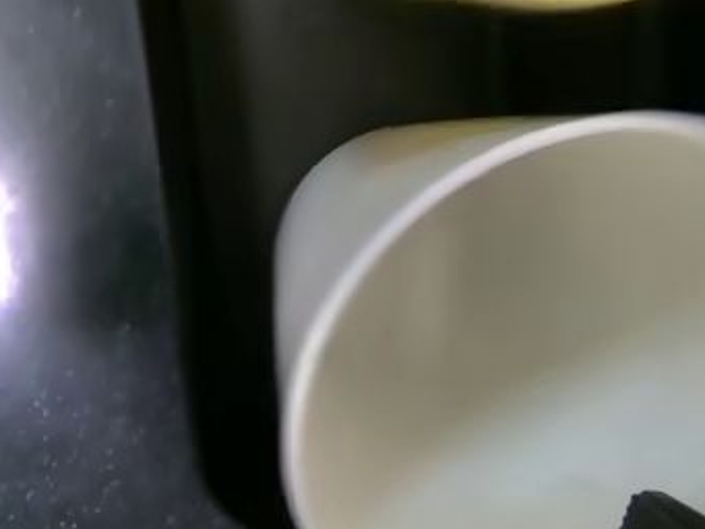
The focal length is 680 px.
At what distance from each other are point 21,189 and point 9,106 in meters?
0.017

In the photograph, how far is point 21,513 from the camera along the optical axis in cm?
15.6

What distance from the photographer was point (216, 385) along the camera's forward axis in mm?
157

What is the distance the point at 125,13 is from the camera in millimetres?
128

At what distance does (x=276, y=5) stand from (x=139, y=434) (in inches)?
3.99

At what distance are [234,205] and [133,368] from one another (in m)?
0.045

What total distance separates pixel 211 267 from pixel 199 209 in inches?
0.53

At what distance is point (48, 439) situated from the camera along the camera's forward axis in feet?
0.498

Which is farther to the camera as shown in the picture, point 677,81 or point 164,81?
point 677,81

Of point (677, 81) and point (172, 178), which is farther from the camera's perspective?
point (677, 81)

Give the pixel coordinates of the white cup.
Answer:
(563, 377)

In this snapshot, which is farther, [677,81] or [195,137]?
[677,81]

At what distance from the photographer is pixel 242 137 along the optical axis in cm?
14.1

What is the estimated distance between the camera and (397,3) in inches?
5.51

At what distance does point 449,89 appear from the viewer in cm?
14.9

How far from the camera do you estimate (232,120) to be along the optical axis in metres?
0.139

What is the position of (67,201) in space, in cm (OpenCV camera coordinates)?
(-5.9, -1.3, 13.6)

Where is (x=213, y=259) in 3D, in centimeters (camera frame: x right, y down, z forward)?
(-3.1, -0.1, 14.7)
